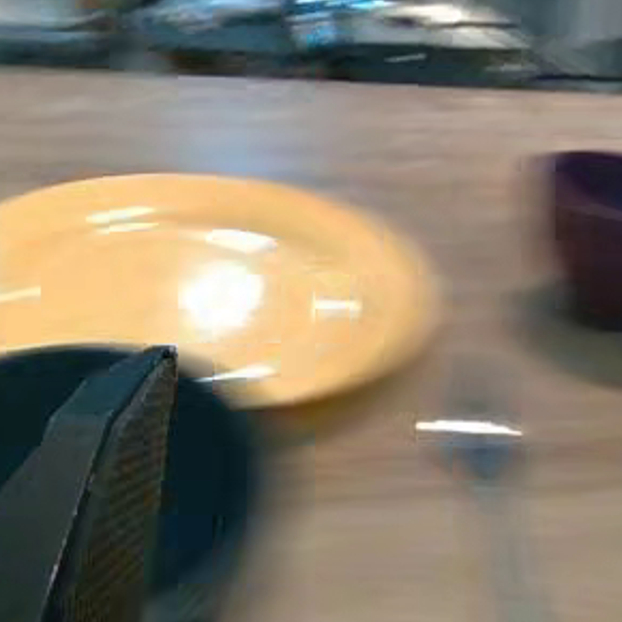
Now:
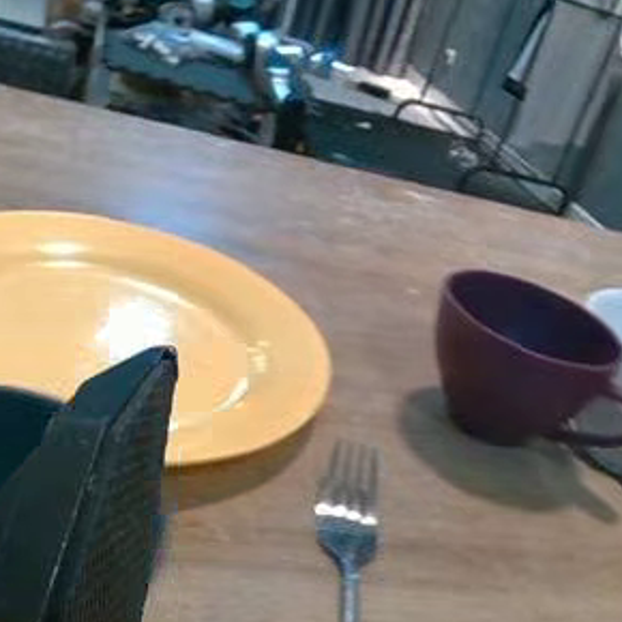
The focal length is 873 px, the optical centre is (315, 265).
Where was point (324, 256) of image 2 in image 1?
[397, 174]
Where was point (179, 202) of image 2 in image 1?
[236, 149]
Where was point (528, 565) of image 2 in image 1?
out of view
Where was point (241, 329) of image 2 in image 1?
[323, 258]
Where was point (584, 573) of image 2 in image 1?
out of view
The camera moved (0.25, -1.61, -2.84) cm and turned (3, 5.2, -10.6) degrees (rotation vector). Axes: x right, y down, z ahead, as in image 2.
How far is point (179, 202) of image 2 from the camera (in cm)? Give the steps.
In image 1: (236, 149)
Lens distortion: small
Without the rotation = (236, 149) rotated by (-3, -5.2, 10.6) degrees = (175, 174)
Shift in y = 174 - 202 = -28 px
Pixels from centre = 174 - 265 = -91 px
Depth = (focal length * move down - pixels from centre * move ahead) / shift = (873 * (-1.61) - (-91) * (-2.84)) / (-28) = (-1405.53 - 258.44) / (-28) = -1663.97 / (-28) = 59.4 cm
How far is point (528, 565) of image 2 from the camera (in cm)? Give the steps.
In image 1: out of view, so can't triangulate
Estimated depth: about 34.5 cm
